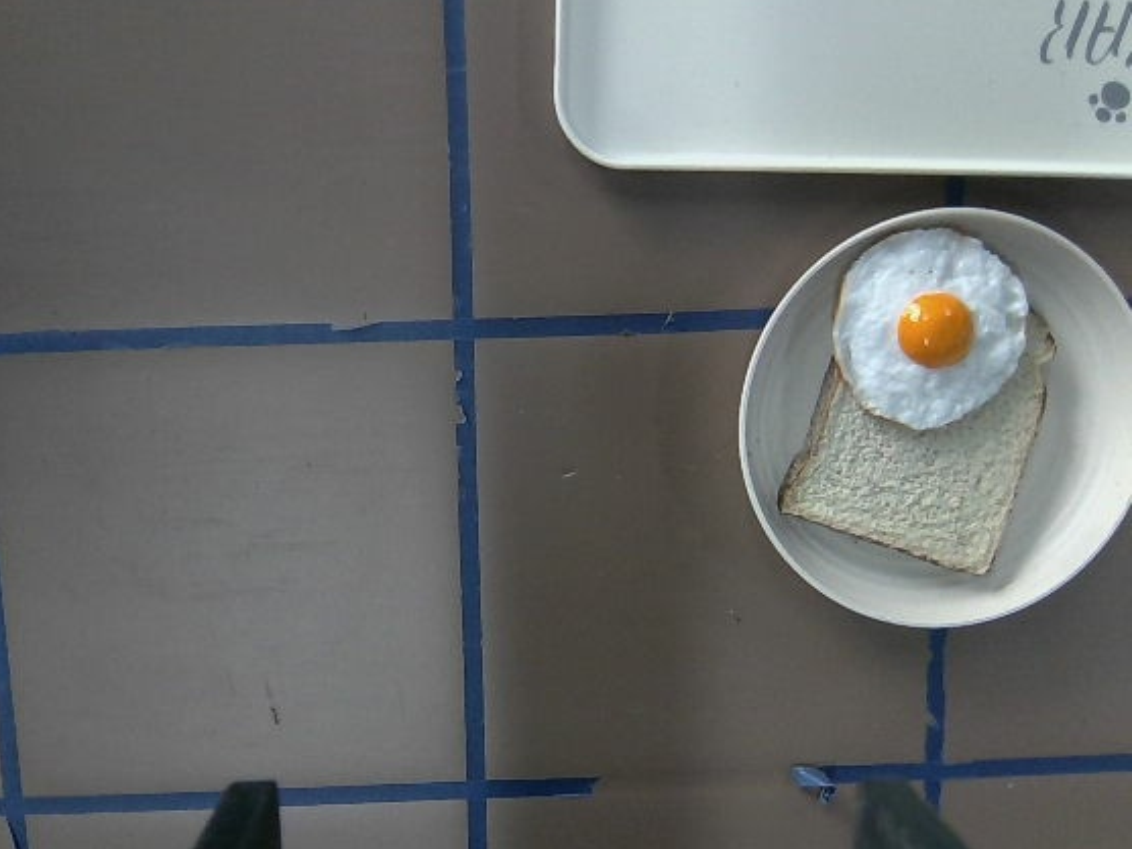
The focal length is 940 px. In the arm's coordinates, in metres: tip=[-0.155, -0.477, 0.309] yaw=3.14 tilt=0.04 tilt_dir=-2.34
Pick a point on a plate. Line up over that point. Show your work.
Plate: at (1076, 487)
Where the gripper would land: (499, 525)
Gap right in the picture ≈ 0.287 m
Gap up in the picture ≈ 0.014 m
Picture right, in the arm's axes = (cos(yaw), sin(yaw)) = (cos(3.14), sin(3.14)) = (-1.000, 0.002)
Picture up, in the arm's axes = (-sin(yaw), cos(yaw)) = (-0.002, -1.000)
Move = gap right * picture right + gap up * picture up = 0.287 * (-1.000, 0.002) + 0.014 * (-0.002, -1.000) = (-0.287, -0.013) m
New position = tip + move = (-0.155, -0.477) + (-0.287, -0.013) = (-0.442, -0.490) m
Distance to move = sqrt((-0.287)^2 + (-0.013)^2) = 0.287 m
Lined up before moving (within 0.02 m)? 0.287 >= 0.02, so no
